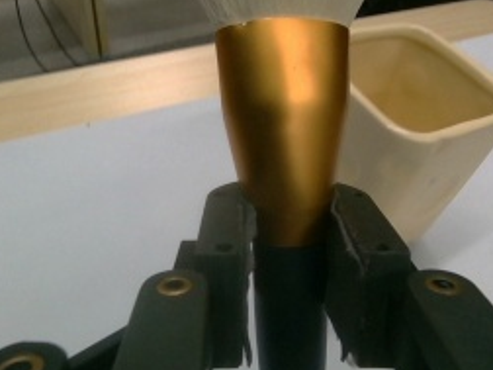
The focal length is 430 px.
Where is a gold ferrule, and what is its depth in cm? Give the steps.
Position in the image: (282, 53)
Edges: (281, 18), (281, 245)
Apparent size = 245 - 18 = 227 px
Actual size ≈ 4.1 cm
Distance = focal length · actual size / apparent size = 430 · 4.1 / 227 = 7.8 cm
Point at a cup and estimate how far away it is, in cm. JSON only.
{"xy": [433, 108], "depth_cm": 23.6}
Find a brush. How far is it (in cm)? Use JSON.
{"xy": [280, 0], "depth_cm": 7.0}
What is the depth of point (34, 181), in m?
0.264
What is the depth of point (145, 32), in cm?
156.7
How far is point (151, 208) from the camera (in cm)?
26.2
